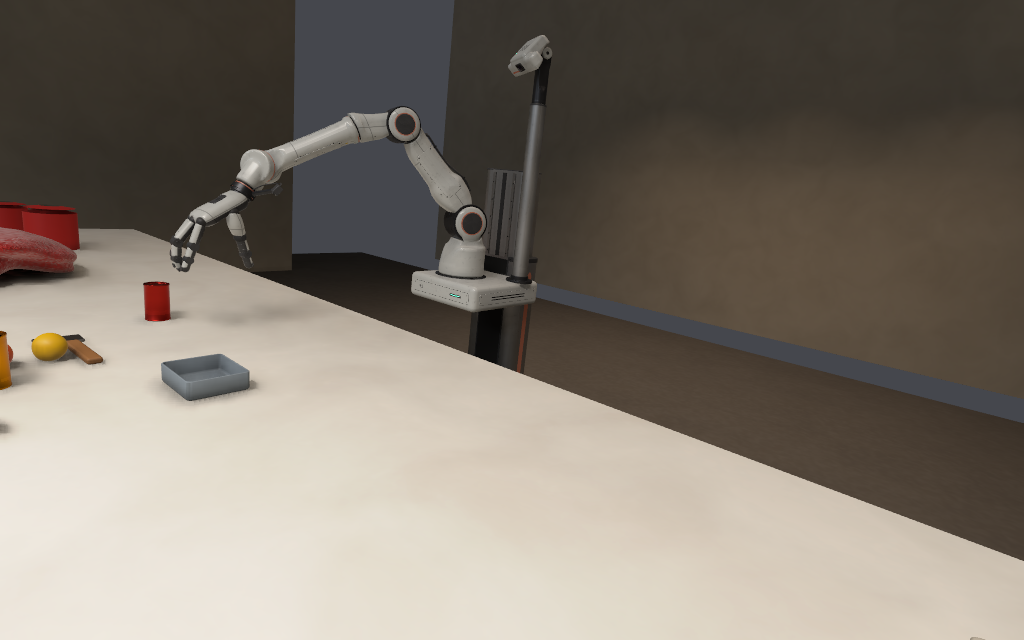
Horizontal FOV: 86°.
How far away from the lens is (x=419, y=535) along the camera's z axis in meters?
0.72

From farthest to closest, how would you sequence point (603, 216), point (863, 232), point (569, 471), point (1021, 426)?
point (603, 216)
point (863, 232)
point (1021, 426)
point (569, 471)

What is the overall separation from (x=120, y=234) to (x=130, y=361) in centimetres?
217.8

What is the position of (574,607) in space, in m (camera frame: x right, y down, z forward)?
(0.072, 0.330, 0.626)

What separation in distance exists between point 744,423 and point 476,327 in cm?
211.4

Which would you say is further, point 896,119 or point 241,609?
point 896,119

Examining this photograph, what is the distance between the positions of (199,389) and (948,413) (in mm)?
4806

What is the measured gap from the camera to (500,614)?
0.60 m

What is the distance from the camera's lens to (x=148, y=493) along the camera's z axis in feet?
2.45

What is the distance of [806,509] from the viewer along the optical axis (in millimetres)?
896

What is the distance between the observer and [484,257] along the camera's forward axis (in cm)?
181.8

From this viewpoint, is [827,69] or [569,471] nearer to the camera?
[569,471]

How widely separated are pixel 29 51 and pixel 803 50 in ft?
22.34

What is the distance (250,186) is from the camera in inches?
57.49

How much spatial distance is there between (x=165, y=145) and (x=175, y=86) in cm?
57.0

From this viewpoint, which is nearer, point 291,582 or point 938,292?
point 291,582

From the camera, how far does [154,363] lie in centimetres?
120.4

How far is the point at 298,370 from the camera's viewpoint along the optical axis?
1.26 m

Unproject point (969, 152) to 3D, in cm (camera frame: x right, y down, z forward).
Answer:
(385.4, -141.1, 460.1)

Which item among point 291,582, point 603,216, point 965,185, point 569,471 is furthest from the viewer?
point 603,216

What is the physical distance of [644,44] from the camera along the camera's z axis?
628.5cm

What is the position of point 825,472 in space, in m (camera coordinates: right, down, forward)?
(1.613, 0.785, 2.810)

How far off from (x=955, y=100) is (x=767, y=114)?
1.50m
